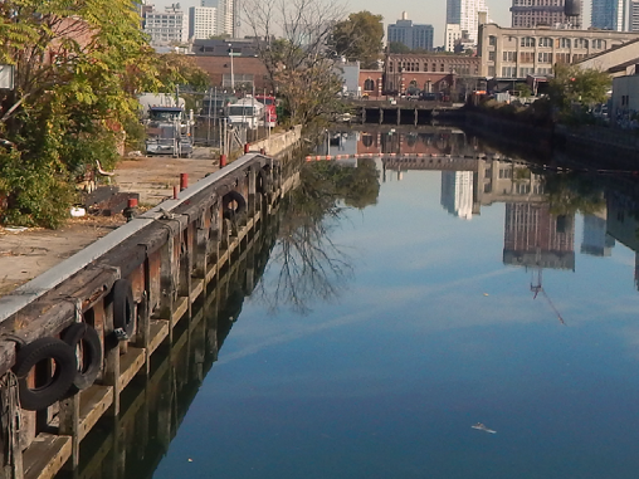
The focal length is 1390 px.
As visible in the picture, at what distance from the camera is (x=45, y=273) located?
1912cm

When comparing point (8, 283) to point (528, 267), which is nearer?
point (8, 283)

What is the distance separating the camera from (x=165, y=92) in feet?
145

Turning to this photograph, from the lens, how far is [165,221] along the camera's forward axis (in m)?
26.9

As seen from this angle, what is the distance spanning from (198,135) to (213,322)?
3311 centimetres

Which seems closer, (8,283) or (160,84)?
(8,283)

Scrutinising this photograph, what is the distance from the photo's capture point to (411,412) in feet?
66.2

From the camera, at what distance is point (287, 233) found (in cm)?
4632

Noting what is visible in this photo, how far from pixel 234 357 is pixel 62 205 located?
450cm

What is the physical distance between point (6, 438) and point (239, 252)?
2597 centimetres

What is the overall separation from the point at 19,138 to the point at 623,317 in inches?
509

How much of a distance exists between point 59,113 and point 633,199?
3865 centimetres

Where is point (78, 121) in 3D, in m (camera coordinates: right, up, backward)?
(-4.99, 2.45, -29.52)

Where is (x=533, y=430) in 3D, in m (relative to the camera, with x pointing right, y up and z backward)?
(2.99, -2.66, -19.20)

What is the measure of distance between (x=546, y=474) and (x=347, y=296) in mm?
14937

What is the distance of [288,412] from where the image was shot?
2065 centimetres

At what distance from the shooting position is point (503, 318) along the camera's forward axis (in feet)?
92.5

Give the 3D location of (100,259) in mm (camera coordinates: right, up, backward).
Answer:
(-3251, -305, -21024)

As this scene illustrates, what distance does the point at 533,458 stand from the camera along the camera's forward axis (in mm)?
17801

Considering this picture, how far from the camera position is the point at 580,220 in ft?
168
